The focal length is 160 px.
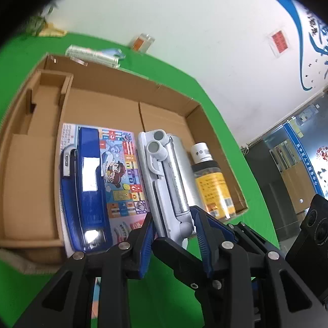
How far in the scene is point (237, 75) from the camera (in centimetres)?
99.3

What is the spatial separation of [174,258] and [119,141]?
0.663 ft

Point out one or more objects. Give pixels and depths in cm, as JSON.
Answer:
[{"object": "blue stapler", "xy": [90, 181], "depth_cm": 13.9}, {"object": "colourful case", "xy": [124, 176], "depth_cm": 21.6}]

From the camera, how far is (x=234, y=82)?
3.478 feet

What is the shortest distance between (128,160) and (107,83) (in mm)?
216

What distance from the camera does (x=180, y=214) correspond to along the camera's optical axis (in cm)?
10.5

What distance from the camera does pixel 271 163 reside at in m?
2.02

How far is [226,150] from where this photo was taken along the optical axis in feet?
1.99

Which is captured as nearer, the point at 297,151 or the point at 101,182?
the point at 101,182

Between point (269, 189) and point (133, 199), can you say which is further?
point (269, 189)

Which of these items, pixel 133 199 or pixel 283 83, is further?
pixel 283 83

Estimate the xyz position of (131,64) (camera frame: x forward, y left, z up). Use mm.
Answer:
(535, 142, 414)

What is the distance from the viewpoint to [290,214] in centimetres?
167.9

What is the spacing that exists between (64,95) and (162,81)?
0.51 m

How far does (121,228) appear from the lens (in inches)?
6.85

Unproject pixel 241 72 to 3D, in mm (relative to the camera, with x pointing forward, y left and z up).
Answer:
(965, -597, 748)

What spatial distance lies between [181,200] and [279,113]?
2.29 meters

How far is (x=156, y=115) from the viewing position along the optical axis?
407 millimetres
